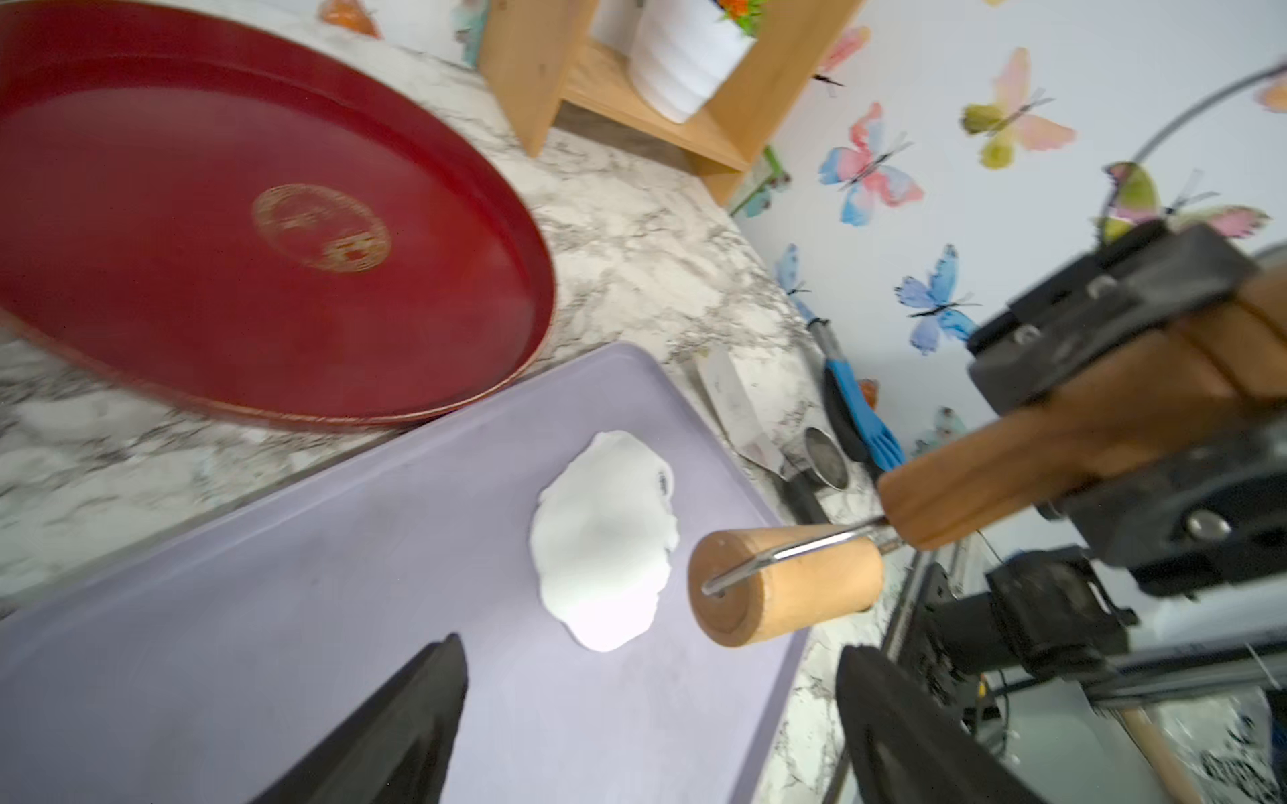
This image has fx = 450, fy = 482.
Input: Suppose you tipped the photo onto its side so its top edge faced right. Which of the potted plant or the dough would sit nearer the left edge?
Output: The dough.
Input: Suppose a cable pulls the potted plant and the dough toward the lens at the same speed. Does the dough arrive first?
Output: Yes.
